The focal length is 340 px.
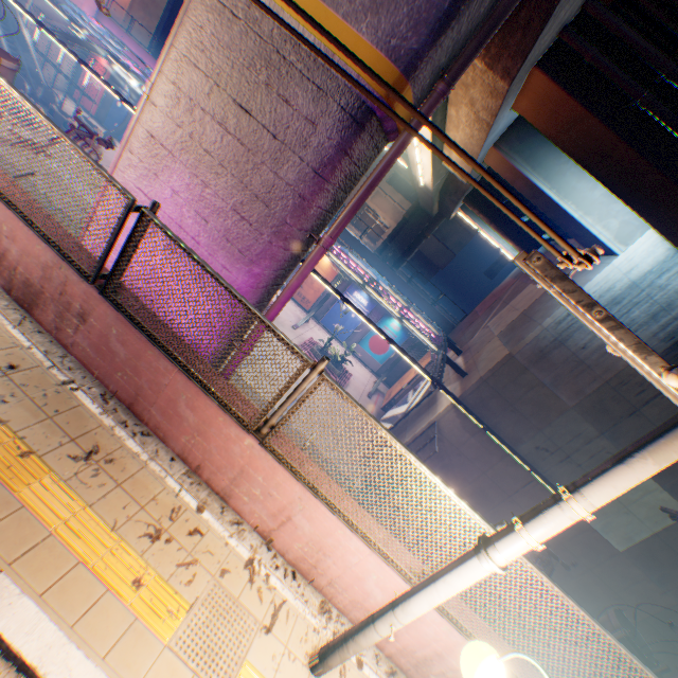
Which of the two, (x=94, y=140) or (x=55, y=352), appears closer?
(x=55, y=352)

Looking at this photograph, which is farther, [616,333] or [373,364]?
[373,364]

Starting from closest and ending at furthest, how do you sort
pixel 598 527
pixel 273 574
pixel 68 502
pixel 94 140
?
1. pixel 68 502
2. pixel 273 574
3. pixel 94 140
4. pixel 598 527

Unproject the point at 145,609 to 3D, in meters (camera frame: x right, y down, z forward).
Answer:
(-1.70, 2.39, 2.99)

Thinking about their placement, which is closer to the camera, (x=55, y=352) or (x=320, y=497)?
(x=320, y=497)

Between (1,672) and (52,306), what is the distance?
138 inches

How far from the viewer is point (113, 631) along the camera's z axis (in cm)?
276

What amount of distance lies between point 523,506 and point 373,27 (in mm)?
17172

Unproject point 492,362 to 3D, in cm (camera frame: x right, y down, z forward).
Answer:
(635, 99, 1405)

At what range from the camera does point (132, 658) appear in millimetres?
2723

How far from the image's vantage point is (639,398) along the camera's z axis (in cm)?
1266

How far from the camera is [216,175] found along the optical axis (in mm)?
5000

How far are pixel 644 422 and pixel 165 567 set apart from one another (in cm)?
1629

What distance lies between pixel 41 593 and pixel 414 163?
1798cm

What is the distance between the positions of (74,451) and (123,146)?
500cm

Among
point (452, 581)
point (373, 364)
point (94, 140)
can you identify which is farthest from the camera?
point (373, 364)

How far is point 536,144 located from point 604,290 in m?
5.70

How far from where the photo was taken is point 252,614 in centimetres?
351

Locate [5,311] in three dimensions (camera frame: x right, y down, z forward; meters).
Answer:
(-4.11, -0.33, 4.18)

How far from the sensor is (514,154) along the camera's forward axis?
1198cm

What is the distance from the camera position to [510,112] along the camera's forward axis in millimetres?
9422

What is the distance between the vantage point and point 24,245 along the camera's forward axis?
13.4 feet

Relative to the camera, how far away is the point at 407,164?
72.6 ft
